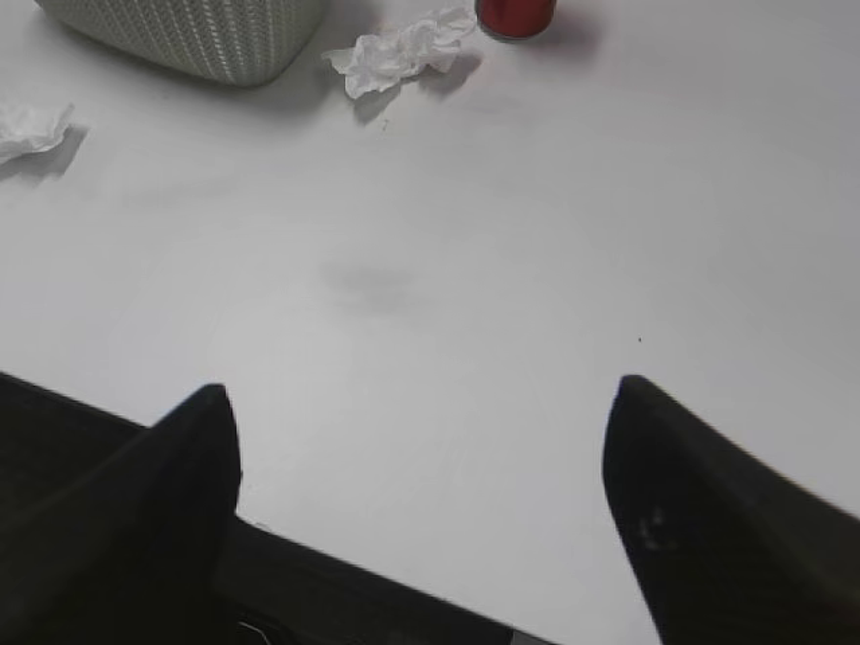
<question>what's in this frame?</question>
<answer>A mostly empty white table with two crumpled white tissues, part of a grey woven-texture container and the bottom of a red object near the top edge, and two dark gripper fingers at the bottom.</answer>
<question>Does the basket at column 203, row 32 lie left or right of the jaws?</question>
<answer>left</answer>
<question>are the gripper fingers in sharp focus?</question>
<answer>No, the dark fingers in the foreground look blurry.</answer>
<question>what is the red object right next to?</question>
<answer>a crumpled white tissue</answer>
